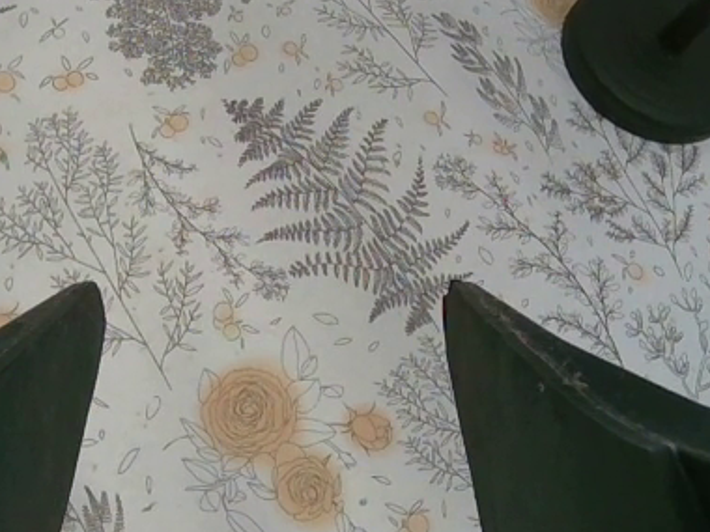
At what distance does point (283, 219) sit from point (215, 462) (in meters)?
0.122

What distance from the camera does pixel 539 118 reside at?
426 mm

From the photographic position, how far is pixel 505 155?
16.26 inches

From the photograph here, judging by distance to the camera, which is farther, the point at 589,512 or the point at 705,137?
the point at 705,137

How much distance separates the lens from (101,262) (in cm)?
34.5

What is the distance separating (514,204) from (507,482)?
303mm

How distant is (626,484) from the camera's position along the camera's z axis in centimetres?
7.7

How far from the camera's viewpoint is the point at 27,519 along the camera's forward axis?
0.105 meters

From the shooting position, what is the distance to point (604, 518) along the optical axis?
0.272 feet

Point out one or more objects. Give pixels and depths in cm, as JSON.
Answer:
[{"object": "worktop", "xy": [298, 180], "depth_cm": 38.1}]

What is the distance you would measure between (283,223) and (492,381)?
10.22 inches

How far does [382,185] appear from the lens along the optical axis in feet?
1.281

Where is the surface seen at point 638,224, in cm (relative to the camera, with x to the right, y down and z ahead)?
(15.3, -2.3, 41.6)

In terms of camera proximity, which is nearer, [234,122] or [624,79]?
[234,122]

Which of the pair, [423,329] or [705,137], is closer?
[423,329]

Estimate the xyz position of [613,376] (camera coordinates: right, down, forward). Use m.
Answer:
(0.033, 0.014, 0.100)

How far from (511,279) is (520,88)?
0.388 ft

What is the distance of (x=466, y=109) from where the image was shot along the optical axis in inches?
16.45
